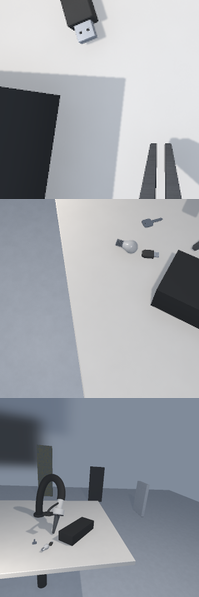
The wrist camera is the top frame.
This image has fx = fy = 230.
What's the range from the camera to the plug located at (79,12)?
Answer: About 0.155 meters.
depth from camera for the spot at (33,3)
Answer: About 0.184 meters.
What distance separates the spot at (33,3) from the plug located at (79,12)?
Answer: About 0.047 meters.
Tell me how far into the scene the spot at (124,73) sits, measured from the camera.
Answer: About 0.150 meters.
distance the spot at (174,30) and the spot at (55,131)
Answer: About 0.101 meters.
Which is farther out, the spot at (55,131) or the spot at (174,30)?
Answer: The spot at (55,131).
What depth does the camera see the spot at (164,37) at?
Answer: About 0.140 meters.
